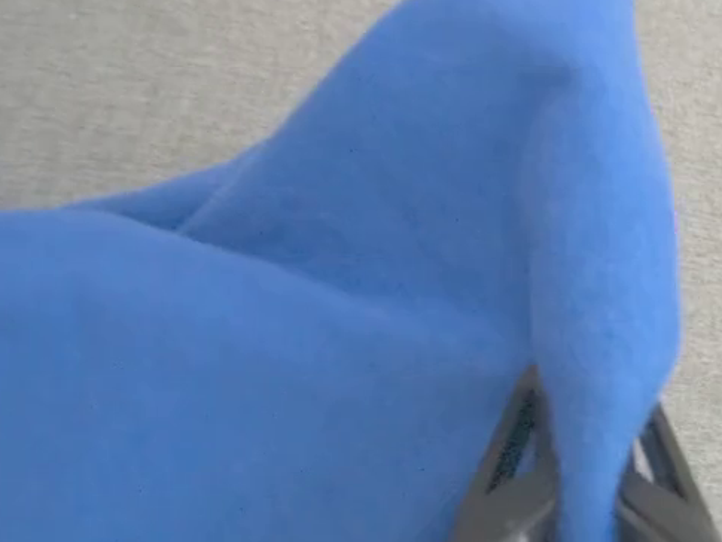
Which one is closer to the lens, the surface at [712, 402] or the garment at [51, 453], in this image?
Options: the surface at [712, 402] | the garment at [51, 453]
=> the garment at [51, 453]
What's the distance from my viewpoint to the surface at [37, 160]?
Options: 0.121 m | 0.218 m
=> 0.218 m
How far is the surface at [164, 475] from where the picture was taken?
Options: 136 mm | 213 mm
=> 136 mm
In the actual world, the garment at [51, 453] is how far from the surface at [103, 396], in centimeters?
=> 1.2 cm
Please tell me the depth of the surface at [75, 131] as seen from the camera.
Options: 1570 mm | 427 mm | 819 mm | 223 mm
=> 223 mm
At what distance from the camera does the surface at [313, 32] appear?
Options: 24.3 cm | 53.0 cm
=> 24.3 cm
